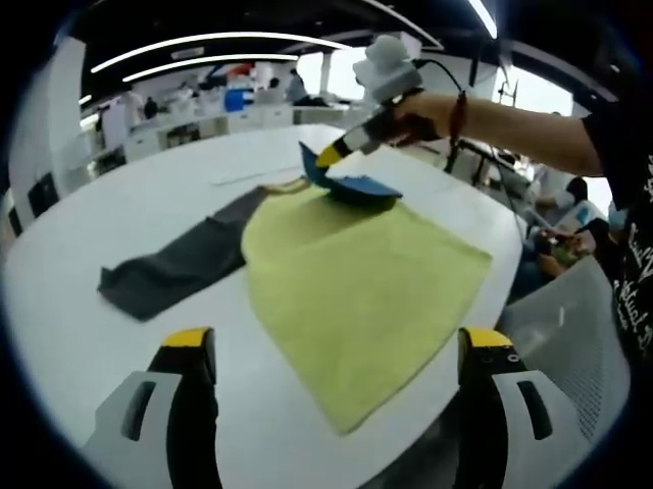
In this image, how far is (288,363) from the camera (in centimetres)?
17.8

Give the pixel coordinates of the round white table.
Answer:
(83, 335)

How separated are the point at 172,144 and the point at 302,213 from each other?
470.8 cm

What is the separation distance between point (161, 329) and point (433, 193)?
2.052 feet

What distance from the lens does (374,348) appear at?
7.82 inches

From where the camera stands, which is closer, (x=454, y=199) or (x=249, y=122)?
(x=454, y=199)

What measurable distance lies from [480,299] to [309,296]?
24.3 centimetres

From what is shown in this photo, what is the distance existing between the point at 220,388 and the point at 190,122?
2379 mm

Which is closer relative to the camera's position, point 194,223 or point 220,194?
point 194,223

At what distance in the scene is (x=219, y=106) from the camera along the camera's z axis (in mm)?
1765

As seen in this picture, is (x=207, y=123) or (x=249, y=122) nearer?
(x=249, y=122)

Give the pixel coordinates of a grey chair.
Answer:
(572, 327)

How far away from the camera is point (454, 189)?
1.926ft

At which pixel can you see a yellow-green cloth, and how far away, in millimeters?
(357,275), 277 millimeters

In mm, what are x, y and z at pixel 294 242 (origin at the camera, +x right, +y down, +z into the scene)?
(-58, 4, 309)

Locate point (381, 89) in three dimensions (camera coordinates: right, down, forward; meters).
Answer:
(0.050, -0.165, 0.192)

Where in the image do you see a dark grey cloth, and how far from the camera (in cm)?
(184, 265), 24.4 cm

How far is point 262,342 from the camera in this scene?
0.190 m

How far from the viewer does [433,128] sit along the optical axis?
8.54 inches

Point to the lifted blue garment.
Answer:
(353, 185)

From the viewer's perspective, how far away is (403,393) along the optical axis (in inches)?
6.29

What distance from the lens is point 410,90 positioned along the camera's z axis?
0.191m
